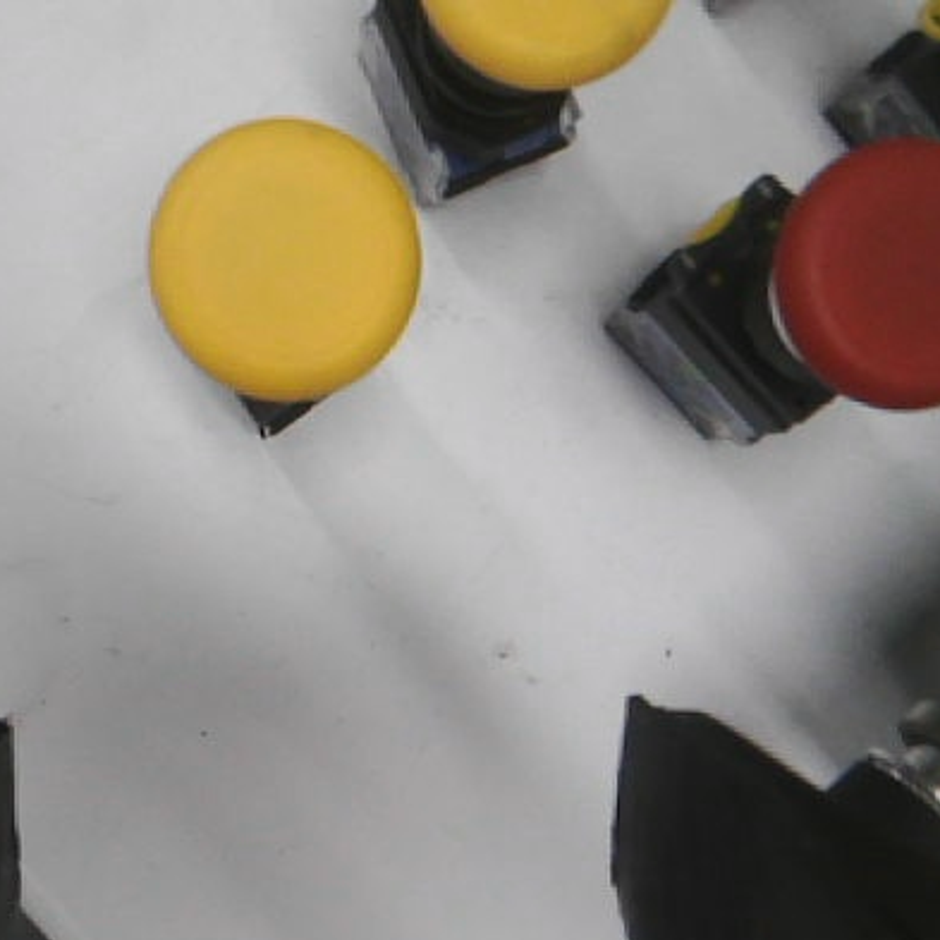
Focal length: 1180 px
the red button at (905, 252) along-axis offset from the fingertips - 7 centimetres.
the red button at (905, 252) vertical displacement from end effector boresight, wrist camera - Up: 5 centimetres.
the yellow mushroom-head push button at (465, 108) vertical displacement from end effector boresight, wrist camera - Up: 7 centimetres.
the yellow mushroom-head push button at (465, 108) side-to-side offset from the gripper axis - Right: 3 centimetres.
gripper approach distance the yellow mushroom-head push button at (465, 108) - 11 centimetres.
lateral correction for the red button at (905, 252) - Right: 9 centimetres.
